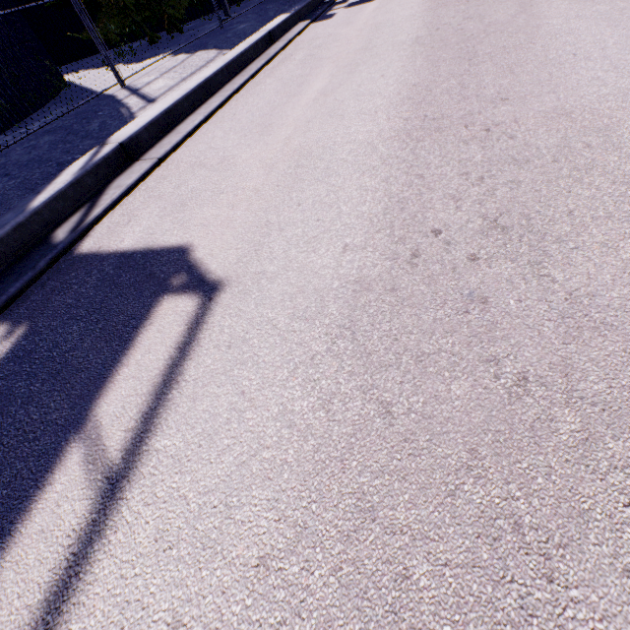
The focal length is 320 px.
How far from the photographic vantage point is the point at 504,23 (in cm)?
409

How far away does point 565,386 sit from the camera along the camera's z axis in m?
1.14

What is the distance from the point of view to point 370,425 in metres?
1.21

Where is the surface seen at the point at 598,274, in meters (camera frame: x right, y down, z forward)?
(1.26, -0.18, 1.41)

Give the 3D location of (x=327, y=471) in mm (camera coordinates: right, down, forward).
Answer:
(45, 565, 1141)

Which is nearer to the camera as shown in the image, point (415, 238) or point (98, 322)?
point (415, 238)

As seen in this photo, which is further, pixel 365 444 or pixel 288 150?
pixel 288 150

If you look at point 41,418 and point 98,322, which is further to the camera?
point 98,322

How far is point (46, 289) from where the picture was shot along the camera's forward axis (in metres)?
2.40

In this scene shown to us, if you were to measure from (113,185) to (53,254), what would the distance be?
110cm

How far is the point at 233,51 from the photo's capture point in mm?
5684

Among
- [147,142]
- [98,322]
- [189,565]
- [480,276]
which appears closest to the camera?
[189,565]

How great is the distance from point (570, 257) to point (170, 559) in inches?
81.9

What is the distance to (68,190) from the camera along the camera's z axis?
3070mm

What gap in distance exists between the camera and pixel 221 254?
7.13 ft

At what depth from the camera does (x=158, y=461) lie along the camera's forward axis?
4.30 feet

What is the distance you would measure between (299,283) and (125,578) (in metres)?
1.42

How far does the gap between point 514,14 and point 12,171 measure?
7.35 m

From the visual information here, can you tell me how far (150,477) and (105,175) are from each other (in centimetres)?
344

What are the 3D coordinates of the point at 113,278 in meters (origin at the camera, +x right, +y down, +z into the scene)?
(-1.47, -0.27, 2.29)

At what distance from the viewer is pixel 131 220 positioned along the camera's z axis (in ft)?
9.32

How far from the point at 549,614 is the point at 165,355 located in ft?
5.71

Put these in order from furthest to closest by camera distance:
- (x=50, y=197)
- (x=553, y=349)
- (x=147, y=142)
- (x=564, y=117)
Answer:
1. (x=147, y=142)
2. (x=50, y=197)
3. (x=564, y=117)
4. (x=553, y=349)
